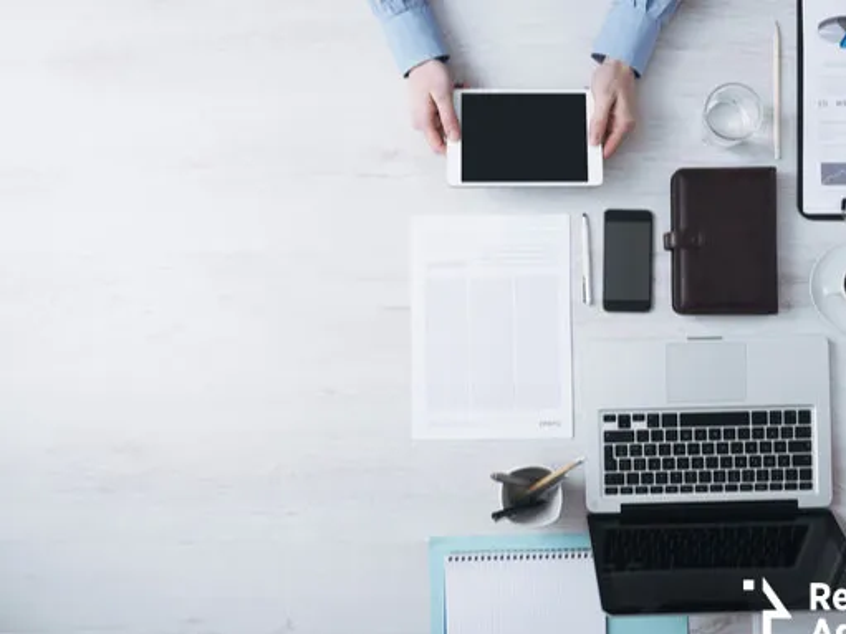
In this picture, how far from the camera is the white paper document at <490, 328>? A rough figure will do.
I'd estimate 150 cm.
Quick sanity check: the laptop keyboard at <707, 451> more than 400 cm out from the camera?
no
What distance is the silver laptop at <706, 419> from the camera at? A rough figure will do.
Roughly 149 cm.
